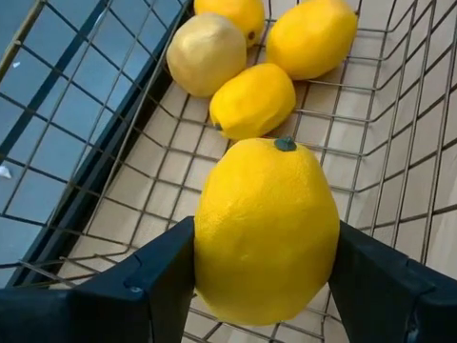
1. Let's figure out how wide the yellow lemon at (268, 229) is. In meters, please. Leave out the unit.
0.04
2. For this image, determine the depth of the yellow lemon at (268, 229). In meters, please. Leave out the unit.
0.08
